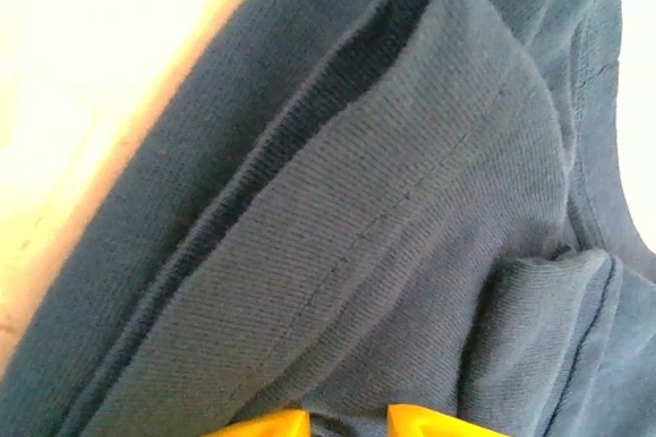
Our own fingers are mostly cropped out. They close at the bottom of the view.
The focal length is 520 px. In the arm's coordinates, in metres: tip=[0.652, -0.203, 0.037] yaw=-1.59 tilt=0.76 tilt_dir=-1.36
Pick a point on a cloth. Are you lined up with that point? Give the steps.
Cloth: pixel (429, 260)
Where the gripper would land, going straight down: (346, 431)
Gap right in the picture ~ 0.016 m
Gap up in the picture ~ 0.029 m
Picture right, in the arm's axes = (cos(yaw), sin(yaw)) = (cos(-1.59), sin(-1.59)) = (-0.019, -1.000)
Picture up, in the arm's axes = (-sin(yaw), cos(yaw)) = (1.000, -0.019)
Move = gap right * picture right + gap up * picture up = 0.016 * (-0.019, -1.000) + 0.029 * (1.000, -0.019) = (0.029, -0.017) m
Target = tip + move = (0.652, -0.203) + (0.029, -0.017) = (0.681, -0.220) m
Distance to move = sqrt(0.029**2 + (-0.017)**2) = 0.034 m
Lined up (within 0.02 m)? 0.034 >= 0.02, so no
